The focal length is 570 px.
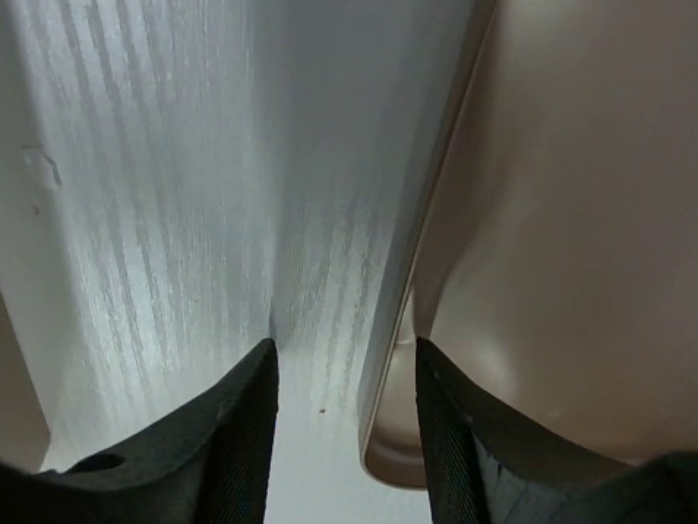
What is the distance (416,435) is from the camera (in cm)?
18.1

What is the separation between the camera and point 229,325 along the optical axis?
147 millimetres

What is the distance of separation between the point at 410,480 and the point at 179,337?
3.65 inches

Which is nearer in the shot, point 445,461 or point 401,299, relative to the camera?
point 445,461

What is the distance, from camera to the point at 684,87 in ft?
0.35

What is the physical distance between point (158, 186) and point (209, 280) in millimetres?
27

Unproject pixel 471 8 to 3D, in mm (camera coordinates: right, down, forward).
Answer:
(21, -43, 97)

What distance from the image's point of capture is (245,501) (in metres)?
0.10

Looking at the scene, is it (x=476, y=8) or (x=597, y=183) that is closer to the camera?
(x=476, y=8)

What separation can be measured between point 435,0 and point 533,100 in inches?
1.08

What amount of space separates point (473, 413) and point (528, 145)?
2.16 inches

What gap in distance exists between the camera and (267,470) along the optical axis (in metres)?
0.13

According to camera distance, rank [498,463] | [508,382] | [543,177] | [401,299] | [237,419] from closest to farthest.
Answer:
[498,463], [237,419], [543,177], [401,299], [508,382]

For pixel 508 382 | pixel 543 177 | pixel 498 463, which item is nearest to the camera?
pixel 498 463

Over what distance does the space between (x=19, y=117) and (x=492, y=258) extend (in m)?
0.10

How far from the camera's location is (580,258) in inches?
5.36

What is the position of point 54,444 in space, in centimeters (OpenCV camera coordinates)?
(-9.2, 5.7, 17.7)

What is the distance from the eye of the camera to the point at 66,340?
0.15 meters

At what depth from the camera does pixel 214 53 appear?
100mm

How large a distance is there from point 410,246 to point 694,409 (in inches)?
4.80

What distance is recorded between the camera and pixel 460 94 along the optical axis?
107 millimetres

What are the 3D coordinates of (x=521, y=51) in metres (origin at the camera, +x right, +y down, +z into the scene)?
(0.031, -0.037, 0.102)

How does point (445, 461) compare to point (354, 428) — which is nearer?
point (445, 461)
